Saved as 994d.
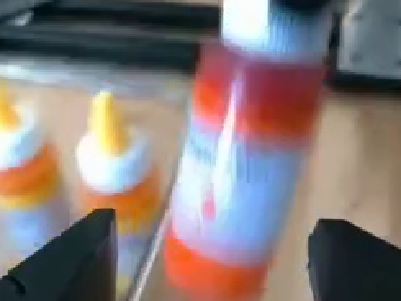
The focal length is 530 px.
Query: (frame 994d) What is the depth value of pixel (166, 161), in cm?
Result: 32.0 centimeters.
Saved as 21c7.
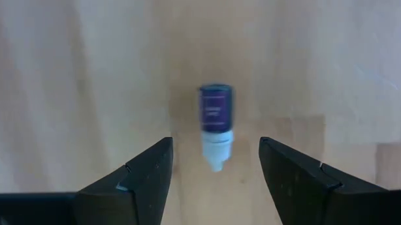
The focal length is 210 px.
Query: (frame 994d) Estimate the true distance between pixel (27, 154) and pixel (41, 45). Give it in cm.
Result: 21.0 centimeters.
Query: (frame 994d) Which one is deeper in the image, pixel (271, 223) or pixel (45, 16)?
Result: Pixel (45, 16).
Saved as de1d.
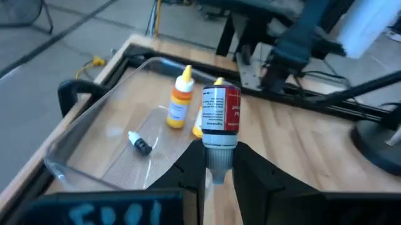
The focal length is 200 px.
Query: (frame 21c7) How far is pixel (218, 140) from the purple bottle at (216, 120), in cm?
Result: 1.1 centimeters.
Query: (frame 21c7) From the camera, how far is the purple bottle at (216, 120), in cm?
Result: 10.8 centimeters.
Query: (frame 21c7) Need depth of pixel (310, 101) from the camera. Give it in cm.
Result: 11.9 centimeters.
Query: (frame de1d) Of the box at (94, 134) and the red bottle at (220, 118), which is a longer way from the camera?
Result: The box.
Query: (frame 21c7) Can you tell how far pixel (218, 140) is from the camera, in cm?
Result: 11.0 centimeters.
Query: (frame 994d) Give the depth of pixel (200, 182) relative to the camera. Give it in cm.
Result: 14.3 centimeters.
